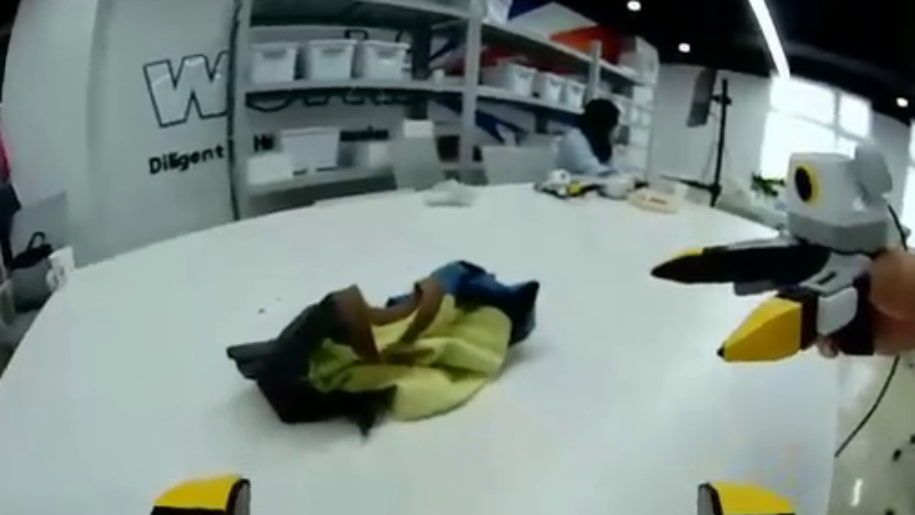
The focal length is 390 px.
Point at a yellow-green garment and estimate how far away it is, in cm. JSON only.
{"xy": [436, 370], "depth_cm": 32.5}
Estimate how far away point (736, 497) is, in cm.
8.1
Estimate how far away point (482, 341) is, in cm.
36.4
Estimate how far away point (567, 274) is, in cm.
59.7
